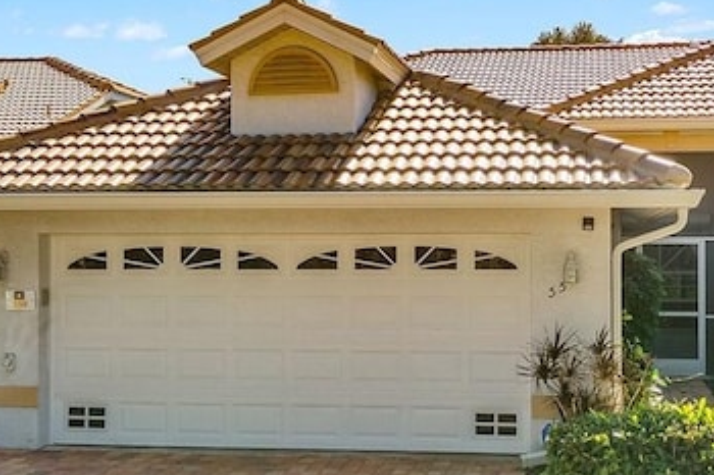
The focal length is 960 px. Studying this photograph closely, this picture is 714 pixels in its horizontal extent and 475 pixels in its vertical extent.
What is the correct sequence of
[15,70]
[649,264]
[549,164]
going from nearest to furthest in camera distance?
[549,164] < [649,264] < [15,70]

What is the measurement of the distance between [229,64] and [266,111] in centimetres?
82

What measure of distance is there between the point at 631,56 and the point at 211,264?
16.4 m

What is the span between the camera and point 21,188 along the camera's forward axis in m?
11.5

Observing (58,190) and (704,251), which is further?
(704,251)

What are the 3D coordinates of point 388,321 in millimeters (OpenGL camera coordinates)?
(381, -997, -11422)

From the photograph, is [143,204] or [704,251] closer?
[143,204]

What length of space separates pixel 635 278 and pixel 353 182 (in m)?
6.91

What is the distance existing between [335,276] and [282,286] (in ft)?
2.18

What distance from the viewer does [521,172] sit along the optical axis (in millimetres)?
10436

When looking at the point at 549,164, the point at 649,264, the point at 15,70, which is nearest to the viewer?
the point at 549,164

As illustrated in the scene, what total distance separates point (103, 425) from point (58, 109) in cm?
1743

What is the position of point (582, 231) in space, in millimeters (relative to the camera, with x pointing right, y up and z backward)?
(2560, 70, -10757)

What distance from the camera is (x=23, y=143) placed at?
12686mm

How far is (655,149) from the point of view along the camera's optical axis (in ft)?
57.4

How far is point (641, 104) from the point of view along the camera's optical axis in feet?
57.3

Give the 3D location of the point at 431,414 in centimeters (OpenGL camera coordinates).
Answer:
(88, -210, -1129)

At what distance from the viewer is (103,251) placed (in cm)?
1214

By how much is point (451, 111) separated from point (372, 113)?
1.05m

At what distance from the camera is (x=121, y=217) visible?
11.9 m

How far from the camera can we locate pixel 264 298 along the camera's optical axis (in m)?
11.7

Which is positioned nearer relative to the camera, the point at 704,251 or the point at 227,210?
the point at 227,210

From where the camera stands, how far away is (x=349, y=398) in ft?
37.7
